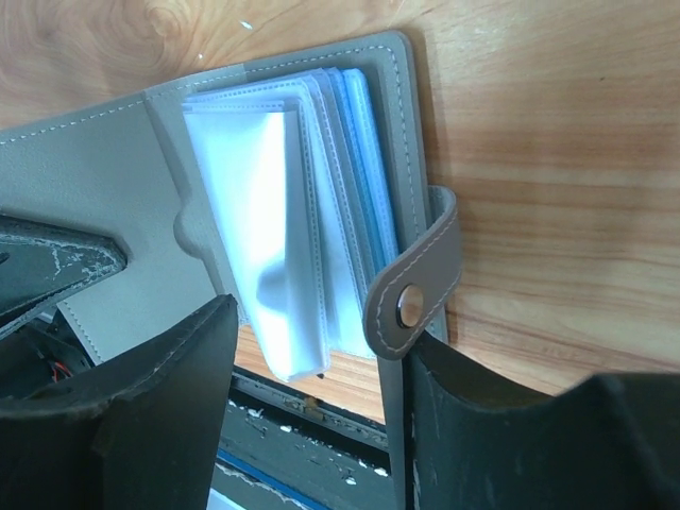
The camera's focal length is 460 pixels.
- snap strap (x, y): x=413, y=287
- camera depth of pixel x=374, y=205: 0.128 metres
